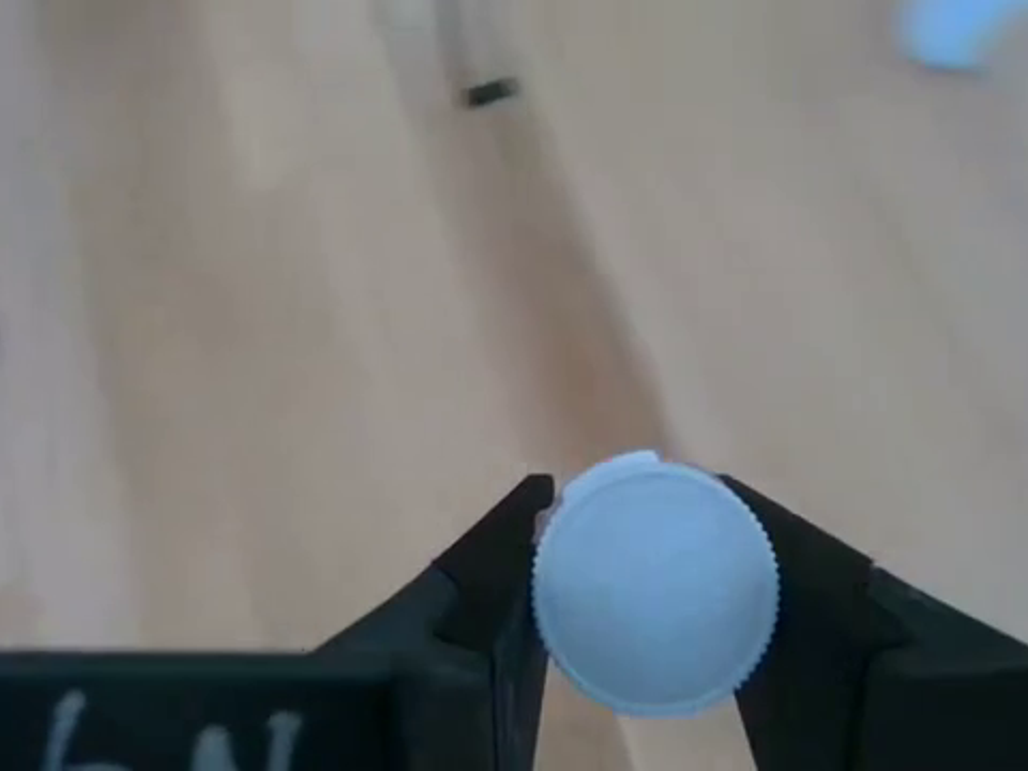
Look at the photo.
Would you mind estimating how wide the white cap located at (654, 568) is? No need to be exact. Answer: Around 1 inch.
How far back from the lens is the white cap located at (654, 568)? No need to be exact. Answer: Around 3 inches.
